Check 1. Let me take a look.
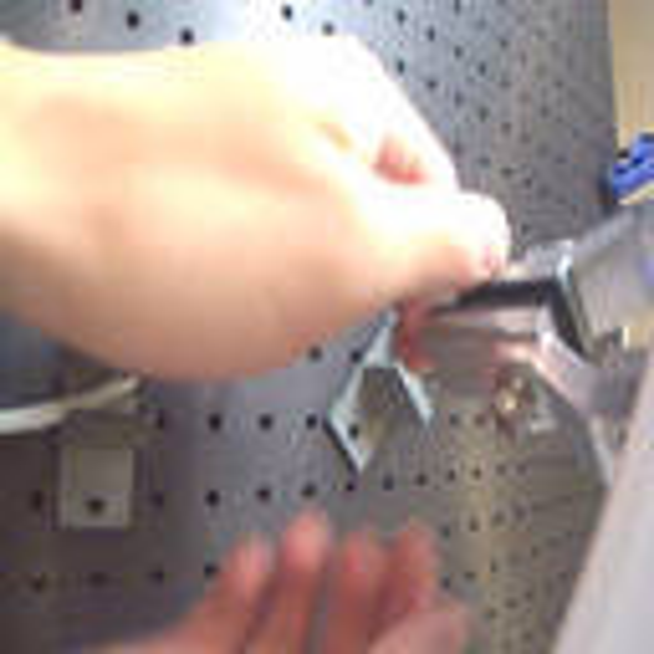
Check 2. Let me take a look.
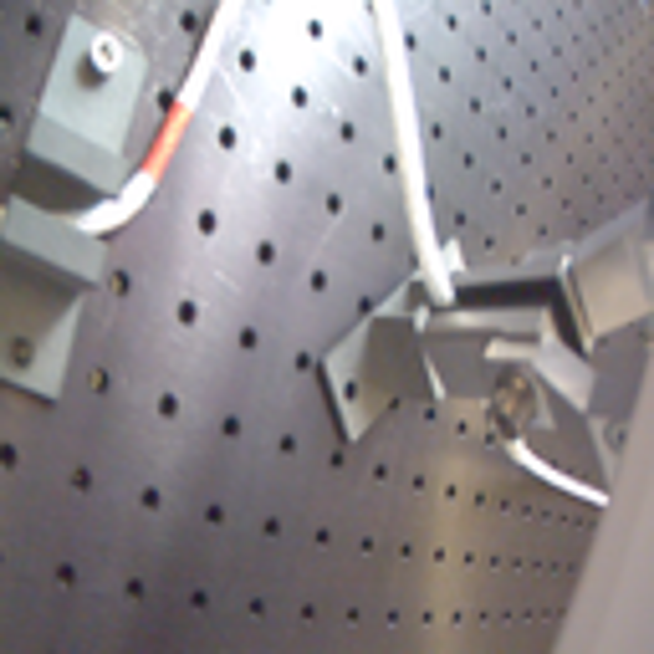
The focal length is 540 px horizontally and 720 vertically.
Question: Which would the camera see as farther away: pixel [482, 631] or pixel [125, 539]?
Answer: Pixel [482, 631]

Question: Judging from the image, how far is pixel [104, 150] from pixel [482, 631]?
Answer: 26.4 cm

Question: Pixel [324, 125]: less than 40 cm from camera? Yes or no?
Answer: Yes

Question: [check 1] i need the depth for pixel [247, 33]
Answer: 22.9 cm

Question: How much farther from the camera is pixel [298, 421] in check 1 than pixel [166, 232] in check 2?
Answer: 7.5 cm

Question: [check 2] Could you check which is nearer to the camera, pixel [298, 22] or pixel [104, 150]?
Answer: Pixel [104, 150]

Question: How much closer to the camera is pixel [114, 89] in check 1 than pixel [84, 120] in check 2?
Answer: 3.6 cm

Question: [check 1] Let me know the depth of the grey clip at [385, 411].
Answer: 26.8 cm

